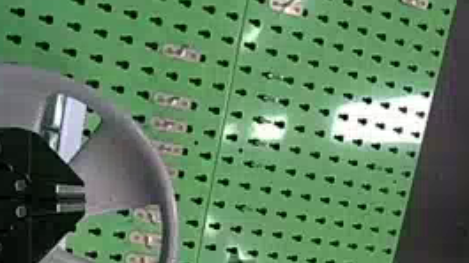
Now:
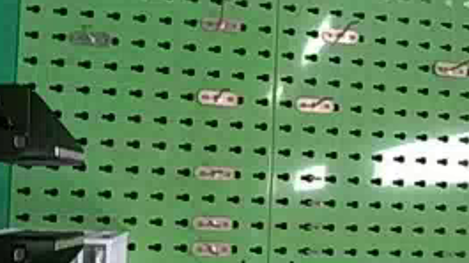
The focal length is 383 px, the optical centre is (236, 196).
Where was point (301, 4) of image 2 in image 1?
out of view
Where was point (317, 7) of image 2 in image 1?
out of view
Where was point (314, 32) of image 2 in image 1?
out of view
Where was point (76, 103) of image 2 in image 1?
out of view
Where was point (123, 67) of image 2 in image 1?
out of view
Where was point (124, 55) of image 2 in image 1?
out of view
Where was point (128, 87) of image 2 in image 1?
out of view
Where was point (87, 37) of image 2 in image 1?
out of view
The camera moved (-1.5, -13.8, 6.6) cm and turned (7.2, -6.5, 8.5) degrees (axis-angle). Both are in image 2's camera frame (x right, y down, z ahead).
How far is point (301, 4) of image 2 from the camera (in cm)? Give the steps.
In image 1: out of view, so can't triangulate
Depth by eye ≈ 78.6 cm
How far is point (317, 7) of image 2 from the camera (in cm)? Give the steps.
In image 1: out of view, so can't triangulate
Depth by eye ≈ 79.1 cm
